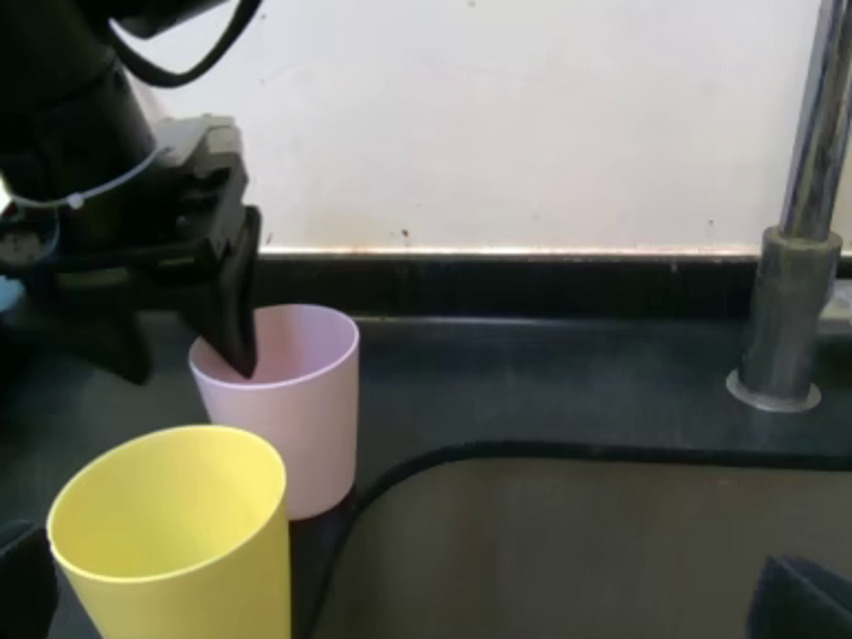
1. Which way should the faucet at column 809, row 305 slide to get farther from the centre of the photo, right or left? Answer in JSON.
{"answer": "right"}
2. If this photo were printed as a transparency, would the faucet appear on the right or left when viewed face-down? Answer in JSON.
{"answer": "left"}
